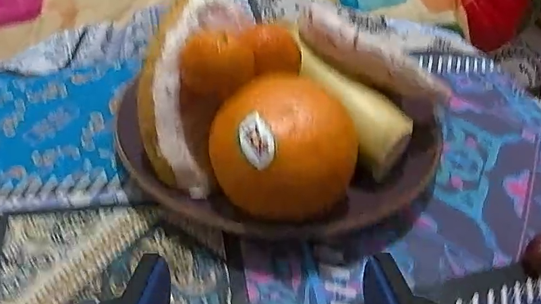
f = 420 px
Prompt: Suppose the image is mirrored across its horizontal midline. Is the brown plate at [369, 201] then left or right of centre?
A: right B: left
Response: A

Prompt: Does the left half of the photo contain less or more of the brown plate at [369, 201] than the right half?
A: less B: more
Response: A

